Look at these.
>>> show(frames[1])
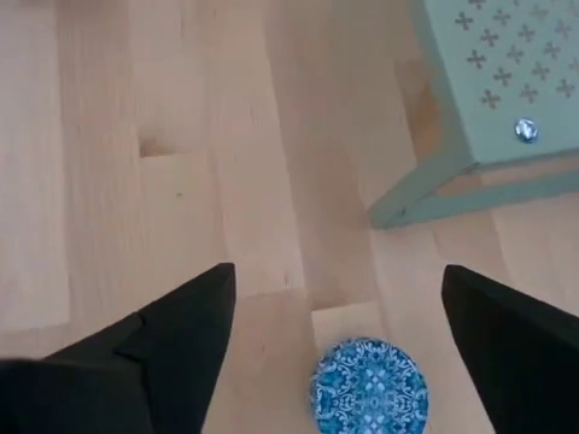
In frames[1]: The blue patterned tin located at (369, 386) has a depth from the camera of 7.9 inches.
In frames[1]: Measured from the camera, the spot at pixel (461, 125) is 5.2 inches away.
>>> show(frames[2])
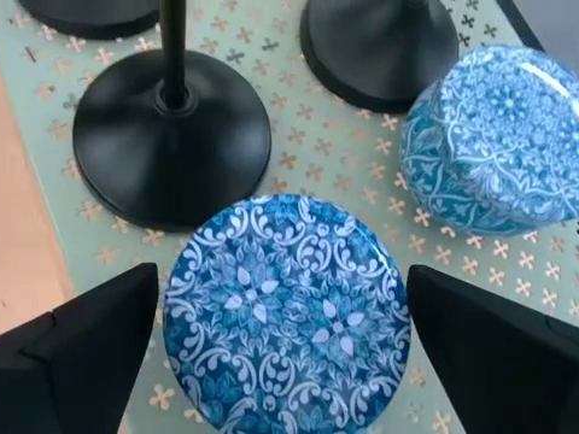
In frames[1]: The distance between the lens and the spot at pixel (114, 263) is 9.3 inches.
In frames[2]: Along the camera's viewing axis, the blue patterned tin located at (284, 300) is 3.6 inches out.
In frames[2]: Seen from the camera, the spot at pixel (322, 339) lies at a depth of 3.6 inches.
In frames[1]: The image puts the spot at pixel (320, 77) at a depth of 10.9 inches.
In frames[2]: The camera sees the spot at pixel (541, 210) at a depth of 4.7 inches.
